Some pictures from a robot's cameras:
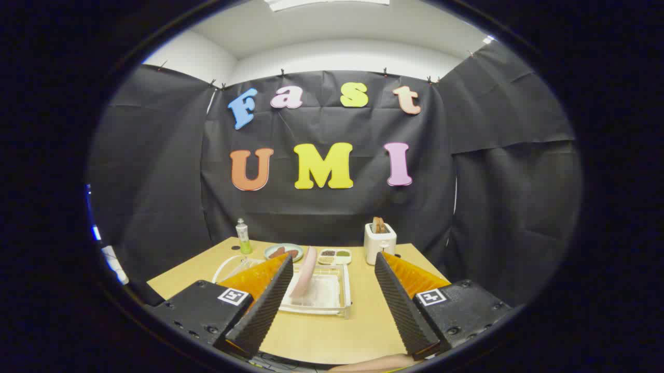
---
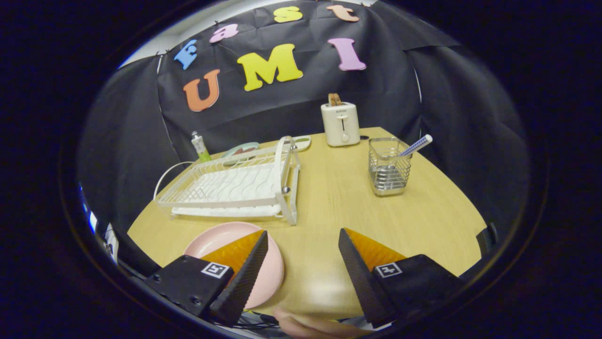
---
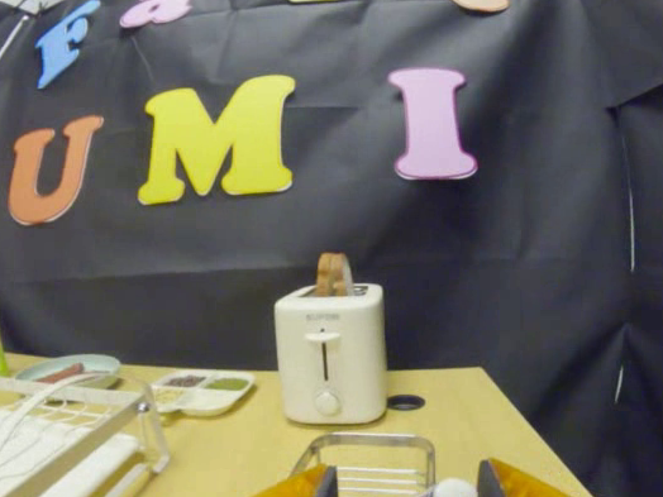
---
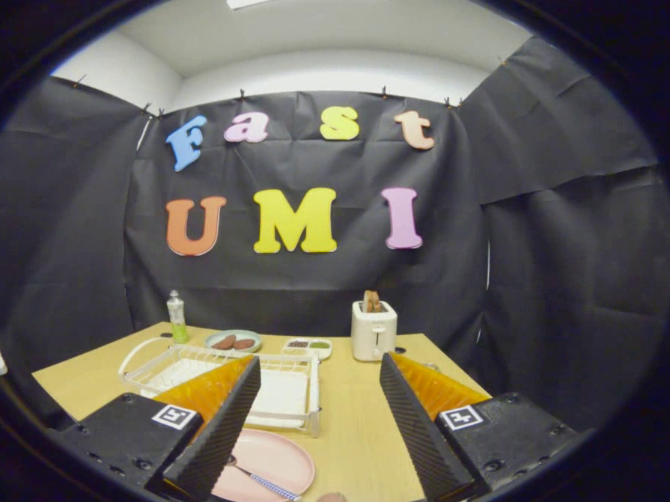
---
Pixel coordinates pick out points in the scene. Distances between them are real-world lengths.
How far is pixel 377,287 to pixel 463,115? around 121.3cm
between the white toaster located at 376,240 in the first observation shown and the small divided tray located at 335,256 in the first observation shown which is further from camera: the small divided tray
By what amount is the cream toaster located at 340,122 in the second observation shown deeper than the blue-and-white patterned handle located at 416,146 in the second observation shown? around 28.5cm
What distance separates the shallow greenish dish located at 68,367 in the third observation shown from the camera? around 62.0cm
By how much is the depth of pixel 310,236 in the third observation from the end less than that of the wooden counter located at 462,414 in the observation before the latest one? 18.3cm
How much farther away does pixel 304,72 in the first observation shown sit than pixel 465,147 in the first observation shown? around 14.4cm
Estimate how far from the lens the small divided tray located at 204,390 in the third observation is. around 54.1cm
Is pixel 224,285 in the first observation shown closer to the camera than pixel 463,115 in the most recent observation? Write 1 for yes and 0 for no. 1
